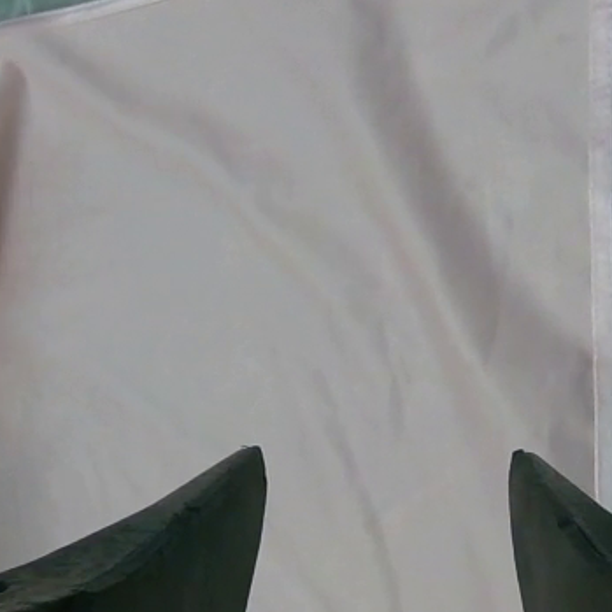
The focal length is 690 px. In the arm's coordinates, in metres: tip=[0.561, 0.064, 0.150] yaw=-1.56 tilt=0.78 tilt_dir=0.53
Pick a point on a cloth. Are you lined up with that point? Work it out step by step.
Cloth: at (286, 209)
Where the gripper would land if it went straight down: (549, 364)
Offset right in the picture ≈ -0.116 m
Offset up in the picture ≈ 0.059 m
Picture right, in the arm's axes = (cos(yaw), sin(yaw)) = (cos(-1.56), sin(-1.56)) = (0.011, -1.000)
Picture up, in the arm's axes = (-sin(yaw), cos(yaw)) = (1.000, 0.011)
Move = offset right × picture right + offset up × picture up = -0.116 × (0.011, -1.000) + 0.059 × (1.000, 0.011) = (0.058, 0.117) m
Target = tip + move = (0.561, 0.064) + (0.058, 0.117) = (0.619, 0.181) m
Distance to move = √(0.058² + 0.117²) = 0.131 m
Lined up (within 0.02 m)? 0.131 ≥ 0.02, so no
